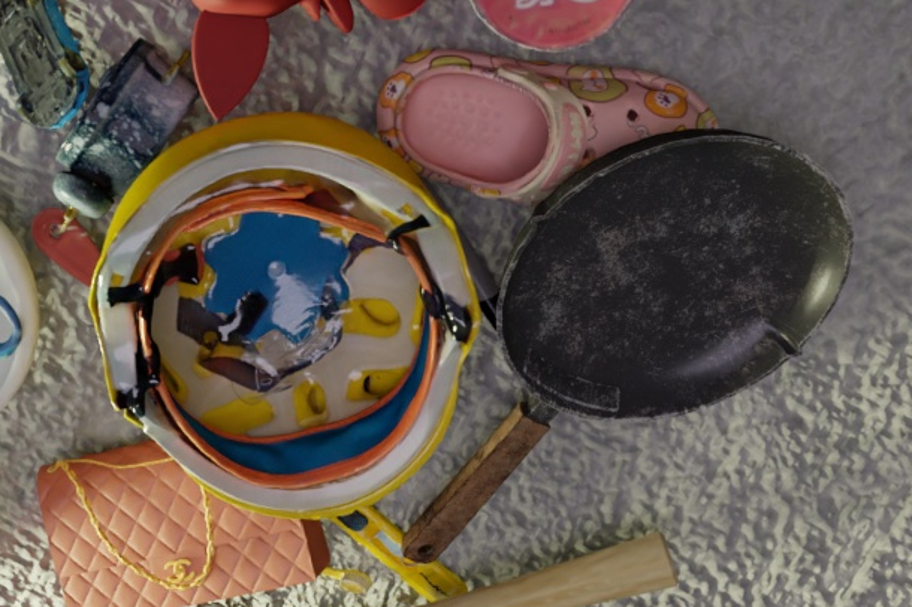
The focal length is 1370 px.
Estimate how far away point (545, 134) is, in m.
0.737
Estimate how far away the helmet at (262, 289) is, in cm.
79.8
